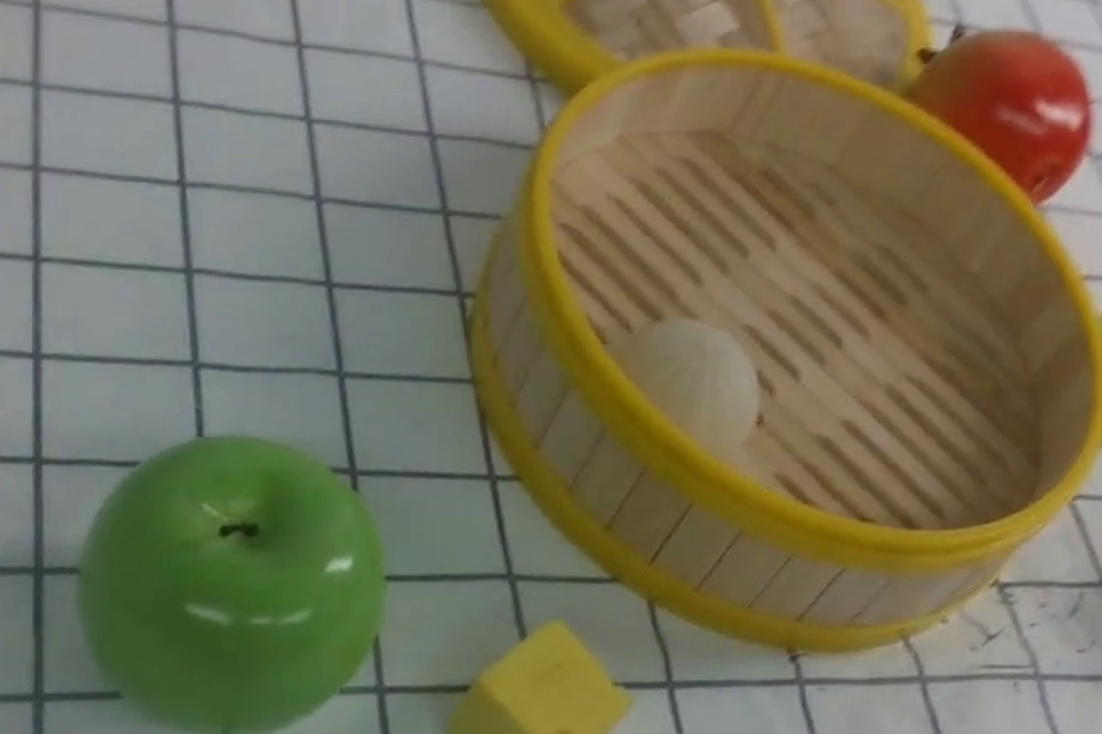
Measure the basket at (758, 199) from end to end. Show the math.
Real size ~ 20.4 cm
Edge pixels: (521, 194), (1052, 517)
Apparent size = sqrt((1052 - 521)**2 + (517 - 194)**2) = 622 px
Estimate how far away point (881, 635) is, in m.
0.523
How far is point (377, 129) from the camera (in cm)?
59.4
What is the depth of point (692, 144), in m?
0.605
